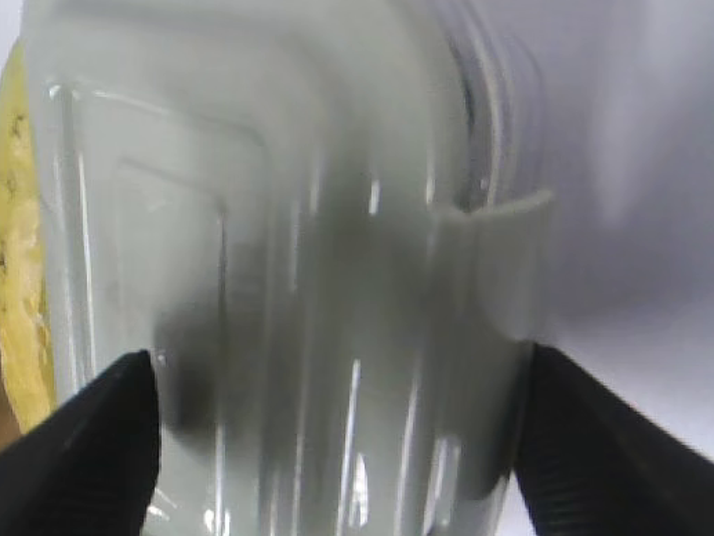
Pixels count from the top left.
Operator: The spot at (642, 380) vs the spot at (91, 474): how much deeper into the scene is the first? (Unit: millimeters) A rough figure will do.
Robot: 38
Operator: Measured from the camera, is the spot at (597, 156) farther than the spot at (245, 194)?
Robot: yes
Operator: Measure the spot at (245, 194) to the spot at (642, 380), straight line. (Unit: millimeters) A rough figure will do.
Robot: 83
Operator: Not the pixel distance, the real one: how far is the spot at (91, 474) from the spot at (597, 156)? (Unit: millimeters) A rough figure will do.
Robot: 97
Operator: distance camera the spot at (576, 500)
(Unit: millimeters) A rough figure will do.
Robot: 96
